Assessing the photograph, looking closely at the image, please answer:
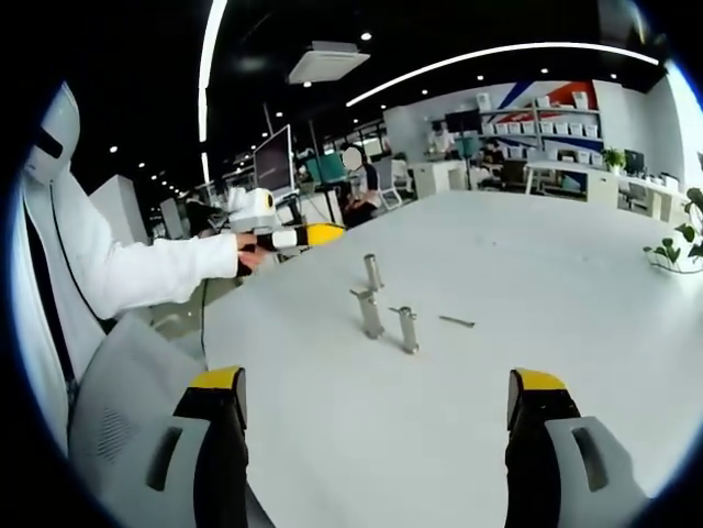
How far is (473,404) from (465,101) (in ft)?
19.675

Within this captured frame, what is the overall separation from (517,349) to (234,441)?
0.279 meters

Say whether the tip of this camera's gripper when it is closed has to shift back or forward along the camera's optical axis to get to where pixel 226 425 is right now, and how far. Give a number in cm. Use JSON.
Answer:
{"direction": "back", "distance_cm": 6.5}

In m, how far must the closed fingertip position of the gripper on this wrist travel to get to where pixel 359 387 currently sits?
0.130

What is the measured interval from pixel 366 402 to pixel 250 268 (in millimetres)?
267

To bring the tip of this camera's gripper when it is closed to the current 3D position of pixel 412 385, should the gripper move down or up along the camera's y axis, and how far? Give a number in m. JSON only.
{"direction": "down", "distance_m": 0.061}

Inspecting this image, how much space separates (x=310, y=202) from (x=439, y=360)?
6.802 ft

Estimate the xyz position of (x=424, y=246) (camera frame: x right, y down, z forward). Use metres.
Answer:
(0.138, -0.052, 0.536)

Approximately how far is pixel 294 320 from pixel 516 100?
577.0cm

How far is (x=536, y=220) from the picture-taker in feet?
1.759

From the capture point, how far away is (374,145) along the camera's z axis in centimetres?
516.0

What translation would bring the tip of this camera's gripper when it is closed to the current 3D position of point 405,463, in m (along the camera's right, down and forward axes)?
(0.030, 0.103, 0.019)

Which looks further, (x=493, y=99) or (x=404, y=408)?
(x=493, y=99)

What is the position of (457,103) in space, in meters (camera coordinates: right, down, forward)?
(2.159, -3.891, 4.185)

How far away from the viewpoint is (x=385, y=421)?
190 millimetres

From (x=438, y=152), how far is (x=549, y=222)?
14.244ft

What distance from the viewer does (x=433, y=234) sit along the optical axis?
59.4 centimetres

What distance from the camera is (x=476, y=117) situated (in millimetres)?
2877

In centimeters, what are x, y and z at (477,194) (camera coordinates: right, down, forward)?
(51.3, -34.5, 95.2)

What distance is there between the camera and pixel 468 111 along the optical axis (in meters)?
2.880

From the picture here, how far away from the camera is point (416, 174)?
10.936ft

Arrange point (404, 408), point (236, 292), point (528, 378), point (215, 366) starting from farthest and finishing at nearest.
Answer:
point (236, 292)
point (215, 366)
point (404, 408)
point (528, 378)

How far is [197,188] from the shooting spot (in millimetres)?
3805

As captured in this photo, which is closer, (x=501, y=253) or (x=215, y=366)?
(x=215, y=366)

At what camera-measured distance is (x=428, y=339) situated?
0.913 feet

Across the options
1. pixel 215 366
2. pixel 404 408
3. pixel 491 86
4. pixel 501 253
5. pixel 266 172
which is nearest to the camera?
pixel 404 408

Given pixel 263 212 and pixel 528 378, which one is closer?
pixel 528 378
